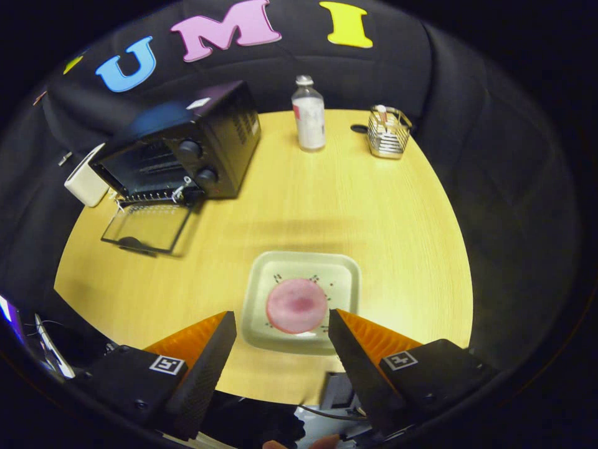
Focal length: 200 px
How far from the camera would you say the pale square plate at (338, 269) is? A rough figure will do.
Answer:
28 cm or so.
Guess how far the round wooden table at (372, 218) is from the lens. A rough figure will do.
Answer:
The depth is 32 cm.
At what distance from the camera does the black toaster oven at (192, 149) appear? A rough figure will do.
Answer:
Depth: 24 cm.
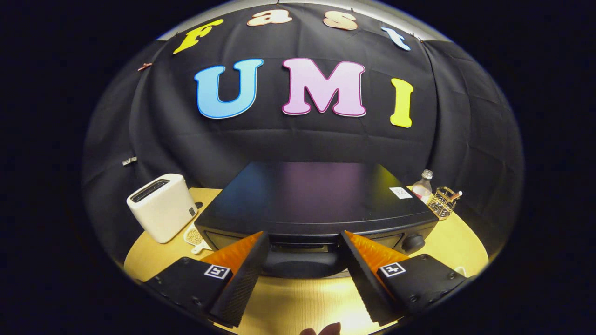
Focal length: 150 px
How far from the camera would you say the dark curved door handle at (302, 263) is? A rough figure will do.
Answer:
12 cm or so.
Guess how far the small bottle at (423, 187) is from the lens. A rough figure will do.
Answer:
The depth is 32 cm.
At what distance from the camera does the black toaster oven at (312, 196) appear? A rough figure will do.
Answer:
Depth: 21 cm.
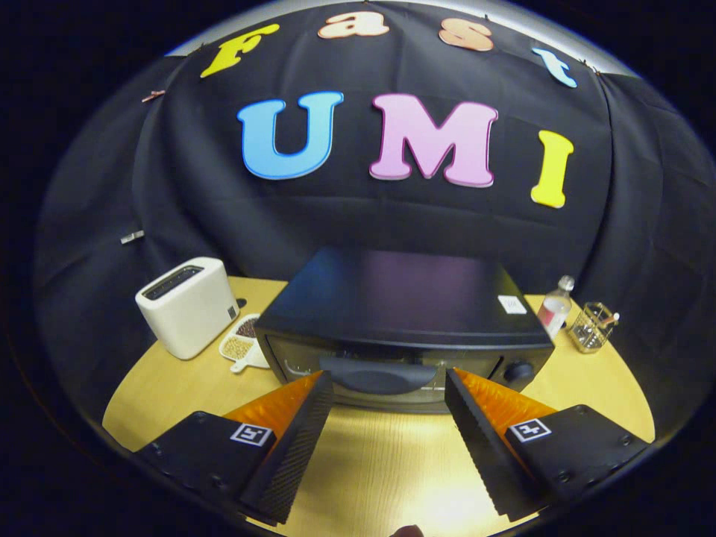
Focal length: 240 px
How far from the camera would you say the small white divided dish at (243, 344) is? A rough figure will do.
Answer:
41 cm or so.
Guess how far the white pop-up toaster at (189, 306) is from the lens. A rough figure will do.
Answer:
The depth is 37 cm.
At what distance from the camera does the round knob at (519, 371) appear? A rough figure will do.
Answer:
Depth: 18 cm.
